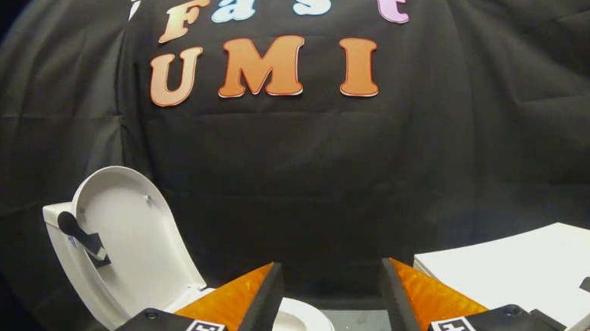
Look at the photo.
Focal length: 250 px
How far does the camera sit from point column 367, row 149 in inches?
44.5
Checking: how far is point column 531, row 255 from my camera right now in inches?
12.6
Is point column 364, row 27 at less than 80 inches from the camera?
Yep.
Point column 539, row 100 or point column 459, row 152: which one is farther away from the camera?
point column 459, row 152
